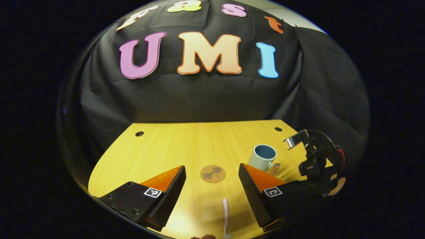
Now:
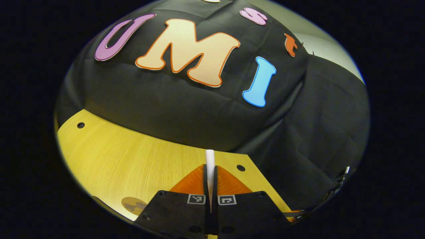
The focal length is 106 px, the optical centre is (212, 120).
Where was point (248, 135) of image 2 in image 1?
[274, 104]
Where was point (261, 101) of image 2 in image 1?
[275, 73]
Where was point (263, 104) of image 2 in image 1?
[277, 75]
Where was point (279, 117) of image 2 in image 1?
[294, 82]
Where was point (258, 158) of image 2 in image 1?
[290, 124]
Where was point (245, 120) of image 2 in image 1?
[266, 91]
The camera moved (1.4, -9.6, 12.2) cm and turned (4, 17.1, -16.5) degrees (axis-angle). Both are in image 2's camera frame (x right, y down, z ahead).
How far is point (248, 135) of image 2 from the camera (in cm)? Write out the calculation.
Same point in image 1: (274, 104)
Lens distortion: too large to triangulate
Depth by eye ~ 68.3 cm
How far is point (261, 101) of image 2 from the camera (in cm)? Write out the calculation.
Same point in image 1: (275, 73)
Lens distortion: too large to triangulate
Depth by eye ~ 55.9 cm
